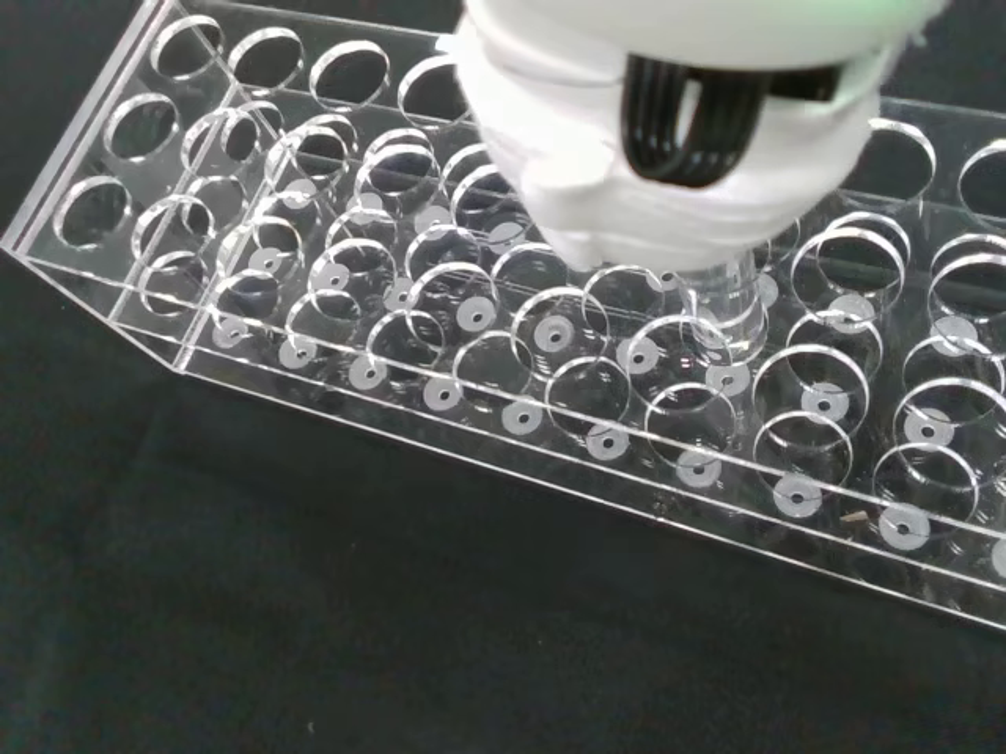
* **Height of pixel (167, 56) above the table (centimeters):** 7
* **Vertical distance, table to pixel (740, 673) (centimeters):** 0
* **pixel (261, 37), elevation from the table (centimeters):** 7
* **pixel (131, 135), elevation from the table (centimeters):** 6
